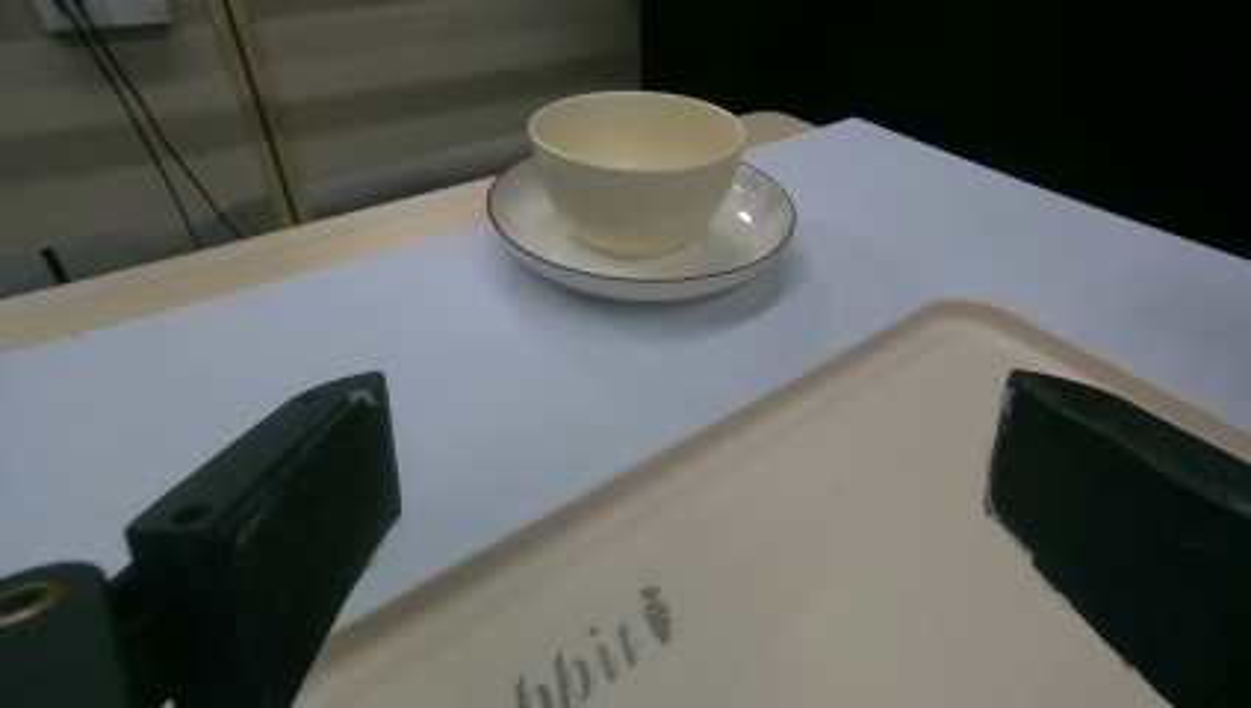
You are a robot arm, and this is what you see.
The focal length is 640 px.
Edge to edge, the cream glazed ceramic bowl at <635, 148> spans 10.3 cm.
The cream glazed ceramic bowl at <635, 148> and the tray at <789, 567> are 28.2 cm apart.
In camera coordinates, the plate at <762, 231> has a depth of 38.2 cm.
The depth of the tray at <789, 567> is 22.4 cm.
